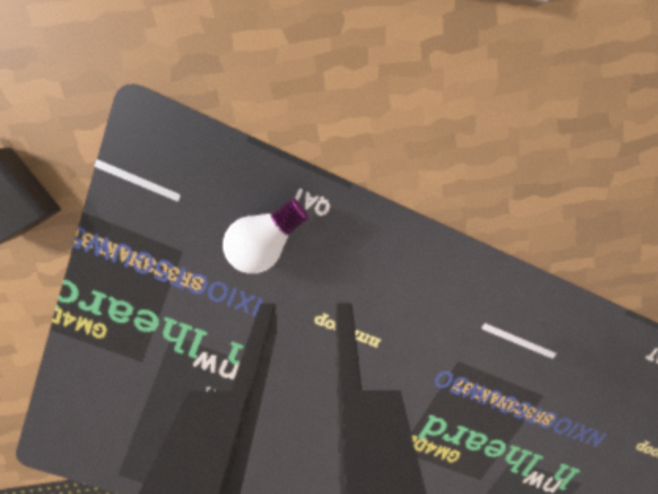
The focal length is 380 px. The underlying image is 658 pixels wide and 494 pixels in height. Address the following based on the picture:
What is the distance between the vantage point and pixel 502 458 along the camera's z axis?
0.319 meters

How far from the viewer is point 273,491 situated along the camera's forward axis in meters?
0.325

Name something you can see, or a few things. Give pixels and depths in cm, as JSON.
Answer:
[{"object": "bulb", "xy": [262, 236], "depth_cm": 21.9}]

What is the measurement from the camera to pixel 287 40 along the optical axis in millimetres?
214

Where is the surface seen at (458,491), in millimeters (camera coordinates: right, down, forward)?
(111, 208, 330)

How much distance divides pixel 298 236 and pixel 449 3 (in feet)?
0.533

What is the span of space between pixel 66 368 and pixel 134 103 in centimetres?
19.9

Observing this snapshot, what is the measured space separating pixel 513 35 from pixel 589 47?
1.82 inches

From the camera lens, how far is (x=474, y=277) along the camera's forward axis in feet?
0.865

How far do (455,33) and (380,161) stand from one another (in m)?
0.083

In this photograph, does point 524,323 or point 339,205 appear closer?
point 339,205

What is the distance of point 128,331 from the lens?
27.2 cm

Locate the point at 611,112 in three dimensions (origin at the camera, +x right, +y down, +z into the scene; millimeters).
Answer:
(174, -83, 231)

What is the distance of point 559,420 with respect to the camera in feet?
1.006

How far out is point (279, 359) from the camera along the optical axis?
0.282 metres

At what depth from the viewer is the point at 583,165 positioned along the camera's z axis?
0.792 ft
